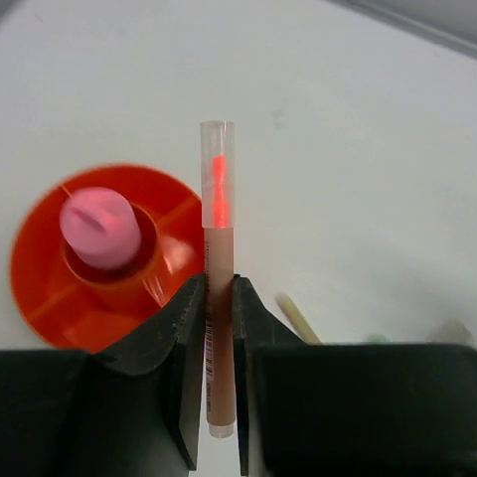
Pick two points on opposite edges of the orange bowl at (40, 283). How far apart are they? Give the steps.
Actual size ≈ 14.9 cm
Edges: (20, 312), (188, 188)
Size in pixels = √((188 − 20)² + (312 − 188)²) = 209 px
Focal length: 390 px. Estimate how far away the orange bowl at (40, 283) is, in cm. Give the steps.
Distance from the camera = focal length × actual size / size in pixels = 390 × 14.9 / 209 = 27.8 cm
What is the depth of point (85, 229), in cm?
22.4
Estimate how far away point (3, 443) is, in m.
0.030
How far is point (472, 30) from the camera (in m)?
0.568
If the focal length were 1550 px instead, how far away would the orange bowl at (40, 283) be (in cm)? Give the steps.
Distance from the camera = focal length × actual size / size in pixels = 1550 × 14.9 / 209 = 110.5 cm
